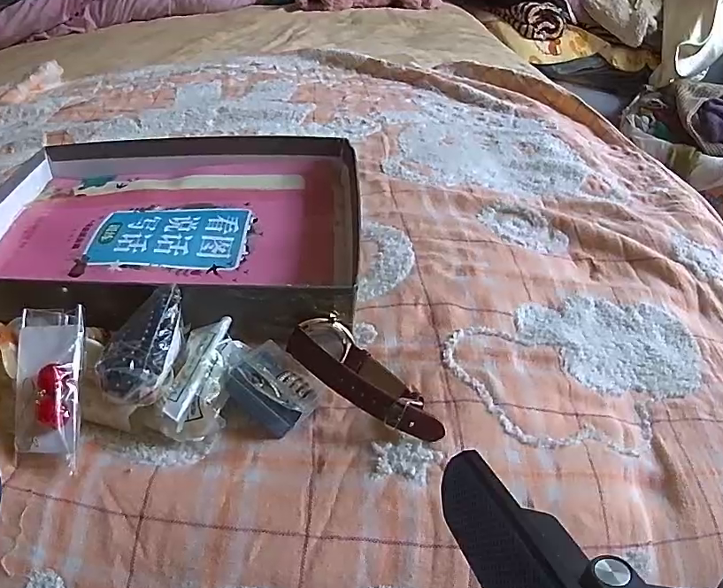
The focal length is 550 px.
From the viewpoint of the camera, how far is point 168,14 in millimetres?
1392

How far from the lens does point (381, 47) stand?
1.009m

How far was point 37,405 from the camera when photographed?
0.761ft

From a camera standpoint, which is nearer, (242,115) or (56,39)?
(242,115)

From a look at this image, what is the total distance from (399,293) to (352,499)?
6.11 inches

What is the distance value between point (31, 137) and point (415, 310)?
0.531 metres

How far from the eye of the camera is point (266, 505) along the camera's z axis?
23.5 cm

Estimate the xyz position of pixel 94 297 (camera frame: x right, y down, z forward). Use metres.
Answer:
(-0.158, 0.001, 0.297)

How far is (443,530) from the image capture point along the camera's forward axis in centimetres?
23.1

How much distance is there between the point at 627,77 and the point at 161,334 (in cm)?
177.9

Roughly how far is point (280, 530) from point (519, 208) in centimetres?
33.5

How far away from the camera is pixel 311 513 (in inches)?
9.16

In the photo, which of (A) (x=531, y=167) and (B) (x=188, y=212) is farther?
(A) (x=531, y=167)

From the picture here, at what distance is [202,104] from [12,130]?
26.5cm

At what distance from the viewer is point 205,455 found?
0.841 ft

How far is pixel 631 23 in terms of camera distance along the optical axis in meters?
1.419

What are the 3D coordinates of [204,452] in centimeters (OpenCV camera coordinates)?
(-7.7, 8.0, 25.7)

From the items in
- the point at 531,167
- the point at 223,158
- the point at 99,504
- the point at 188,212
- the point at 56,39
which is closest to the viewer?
the point at 99,504

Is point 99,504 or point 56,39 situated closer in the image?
point 99,504

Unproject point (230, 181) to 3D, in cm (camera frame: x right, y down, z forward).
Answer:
(-11.5, -10.2, 47.3)

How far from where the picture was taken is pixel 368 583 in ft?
0.698

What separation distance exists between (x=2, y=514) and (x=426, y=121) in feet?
1.970

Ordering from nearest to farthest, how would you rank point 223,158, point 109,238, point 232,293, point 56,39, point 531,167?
point 232,293 < point 109,238 < point 223,158 < point 531,167 < point 56,39
